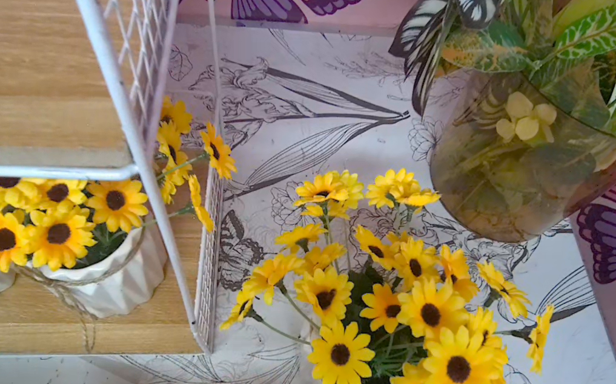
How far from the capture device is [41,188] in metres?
0.218

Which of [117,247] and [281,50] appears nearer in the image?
[117,247]

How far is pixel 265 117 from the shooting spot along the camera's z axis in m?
0.470

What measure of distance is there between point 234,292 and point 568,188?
292 mm

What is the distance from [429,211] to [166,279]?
269 millimetres

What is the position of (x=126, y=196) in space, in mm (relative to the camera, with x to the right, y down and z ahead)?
(-117, 4, 261)

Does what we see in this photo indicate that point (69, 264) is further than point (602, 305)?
No

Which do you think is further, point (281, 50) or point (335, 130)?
point (281, 50)

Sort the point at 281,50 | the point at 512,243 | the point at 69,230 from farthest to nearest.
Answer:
the point at 281,50 → the point at 512,243 → the point at 69,230

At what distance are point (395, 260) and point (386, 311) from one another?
3.3 cm

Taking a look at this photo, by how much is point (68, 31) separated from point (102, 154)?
0.162 ft

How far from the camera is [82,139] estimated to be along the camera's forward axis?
0.406 ft

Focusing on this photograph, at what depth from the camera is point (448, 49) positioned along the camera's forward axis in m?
0.254

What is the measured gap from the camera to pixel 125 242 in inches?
11.03

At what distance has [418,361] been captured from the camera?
22.3 cm

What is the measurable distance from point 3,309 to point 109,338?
0.090m

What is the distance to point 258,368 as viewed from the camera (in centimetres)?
33.2

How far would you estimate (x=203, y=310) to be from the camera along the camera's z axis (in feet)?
0.986

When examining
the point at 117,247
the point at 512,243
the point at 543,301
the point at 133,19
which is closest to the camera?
the point at 133,19

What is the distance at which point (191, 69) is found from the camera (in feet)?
1.617

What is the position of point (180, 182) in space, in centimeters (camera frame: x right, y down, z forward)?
(-9.0, -0.4, 28.9)

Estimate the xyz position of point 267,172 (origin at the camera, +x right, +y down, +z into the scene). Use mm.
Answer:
(-43, -17, 434)

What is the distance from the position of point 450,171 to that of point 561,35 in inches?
6.95
